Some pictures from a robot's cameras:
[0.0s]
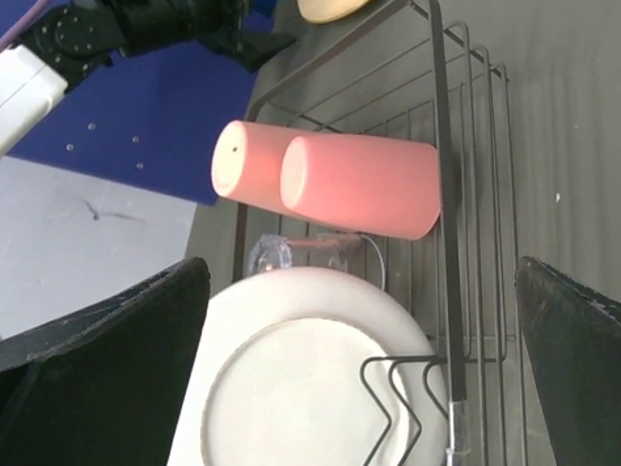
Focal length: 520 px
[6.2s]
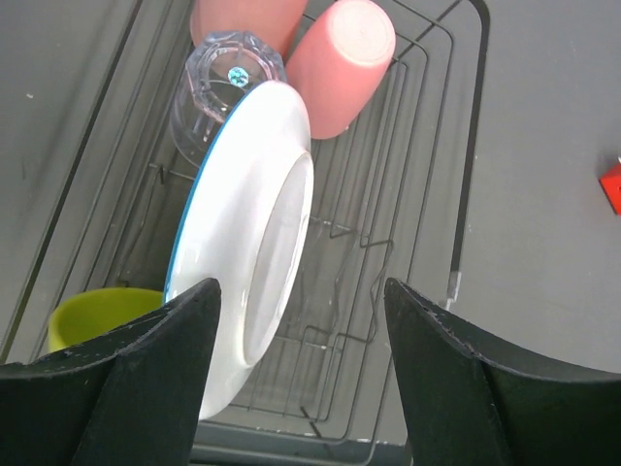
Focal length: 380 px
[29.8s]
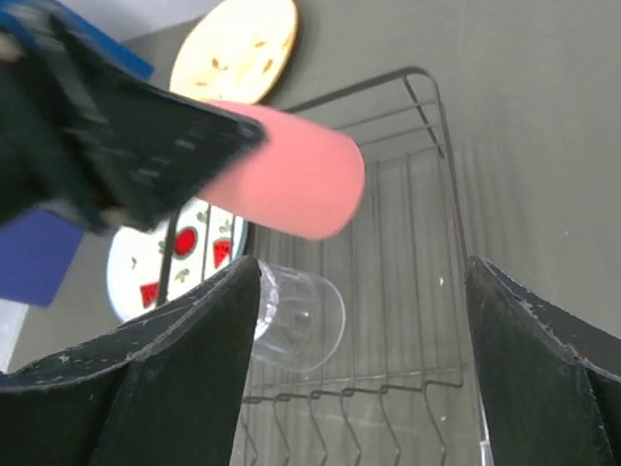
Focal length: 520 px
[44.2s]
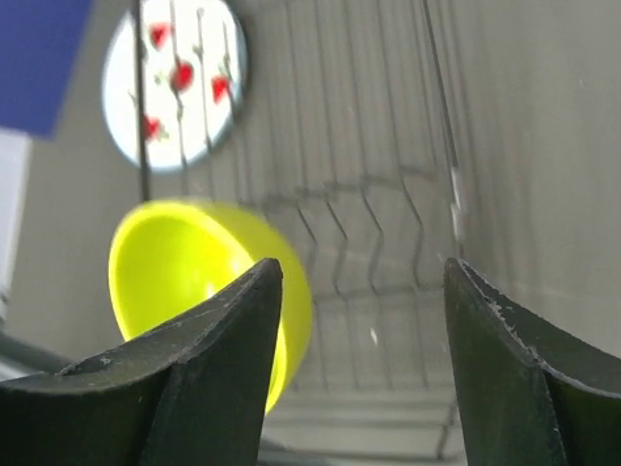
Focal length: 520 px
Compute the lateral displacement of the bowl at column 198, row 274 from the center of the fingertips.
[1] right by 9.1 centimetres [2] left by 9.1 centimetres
2

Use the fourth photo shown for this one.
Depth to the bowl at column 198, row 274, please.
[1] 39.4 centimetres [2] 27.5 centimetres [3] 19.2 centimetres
2

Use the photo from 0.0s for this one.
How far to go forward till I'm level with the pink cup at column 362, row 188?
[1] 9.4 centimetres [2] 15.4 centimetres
2

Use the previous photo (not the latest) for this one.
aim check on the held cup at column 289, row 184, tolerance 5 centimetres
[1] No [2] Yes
1

